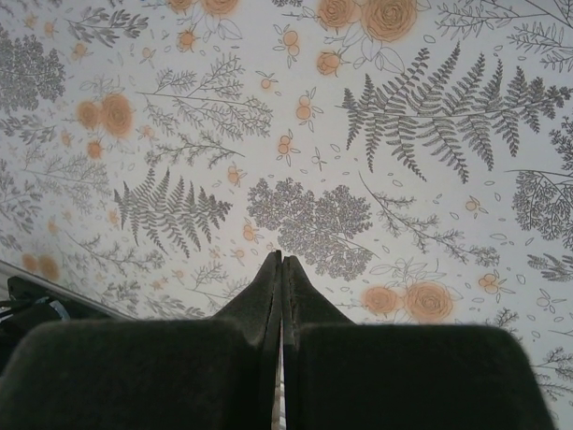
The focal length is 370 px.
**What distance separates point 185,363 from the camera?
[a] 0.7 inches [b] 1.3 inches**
b

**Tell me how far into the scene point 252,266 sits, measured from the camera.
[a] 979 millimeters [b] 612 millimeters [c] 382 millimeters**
c

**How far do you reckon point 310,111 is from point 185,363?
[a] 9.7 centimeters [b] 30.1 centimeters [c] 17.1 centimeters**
b

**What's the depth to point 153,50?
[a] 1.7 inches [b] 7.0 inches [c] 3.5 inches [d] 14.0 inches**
d

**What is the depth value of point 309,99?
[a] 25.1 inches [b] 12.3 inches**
b

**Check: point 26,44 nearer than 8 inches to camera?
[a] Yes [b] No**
b

